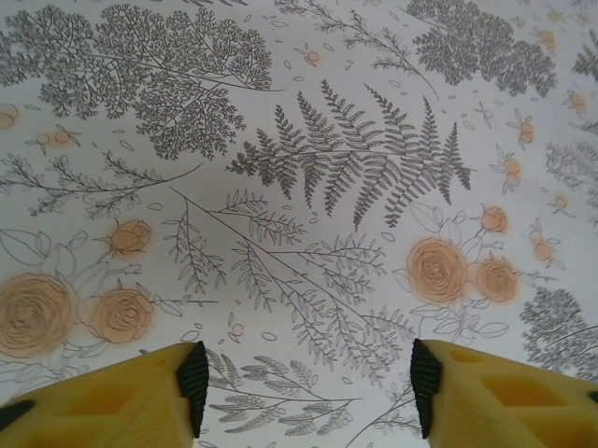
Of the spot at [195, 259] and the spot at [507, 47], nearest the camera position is the spot at [195, 259].
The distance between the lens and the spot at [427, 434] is 8.5 cm.
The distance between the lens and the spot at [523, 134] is 26.2 cm.
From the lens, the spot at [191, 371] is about 8.3 cm away.
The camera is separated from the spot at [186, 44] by 22.5 cm.
